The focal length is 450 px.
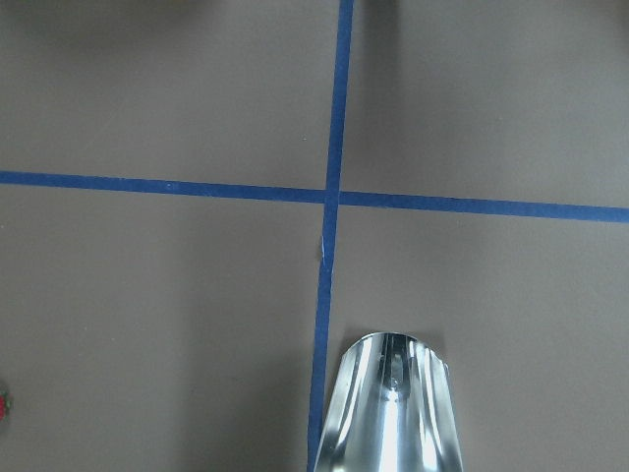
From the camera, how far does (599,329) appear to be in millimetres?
320

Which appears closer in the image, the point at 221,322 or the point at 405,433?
the point at 405,433

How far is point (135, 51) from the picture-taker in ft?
1.15

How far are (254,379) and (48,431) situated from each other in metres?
0.17

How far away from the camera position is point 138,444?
0.34m

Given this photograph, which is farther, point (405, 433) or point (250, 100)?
point (250, 100)

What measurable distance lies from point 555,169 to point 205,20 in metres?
0.28

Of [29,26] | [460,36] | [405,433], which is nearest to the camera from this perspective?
[405,433]

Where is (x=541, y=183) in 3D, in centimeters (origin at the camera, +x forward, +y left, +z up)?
(32.5, -16.1, 3.7)

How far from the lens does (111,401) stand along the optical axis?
34.8cm

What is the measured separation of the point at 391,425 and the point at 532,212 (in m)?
0.18

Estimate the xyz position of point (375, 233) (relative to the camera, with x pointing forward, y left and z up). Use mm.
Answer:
(334, -44, 1)

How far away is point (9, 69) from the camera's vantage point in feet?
1.18

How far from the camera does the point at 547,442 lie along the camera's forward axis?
0.32 metres

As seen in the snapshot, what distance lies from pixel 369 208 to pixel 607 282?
176 millimetres

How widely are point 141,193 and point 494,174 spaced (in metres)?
0.26

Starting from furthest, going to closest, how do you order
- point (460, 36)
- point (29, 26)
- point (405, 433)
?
1. point (29, 26)
2. point (460, 36)
3. point (405, 433)

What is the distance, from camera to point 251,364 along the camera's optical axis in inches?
13.38

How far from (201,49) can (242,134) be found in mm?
73

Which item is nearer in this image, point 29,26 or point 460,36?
point 460,36

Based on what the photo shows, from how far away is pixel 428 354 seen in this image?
1.050ft

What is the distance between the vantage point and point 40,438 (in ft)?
1.15

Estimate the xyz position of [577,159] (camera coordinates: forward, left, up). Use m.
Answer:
(0.323, -0.186, 0.053)
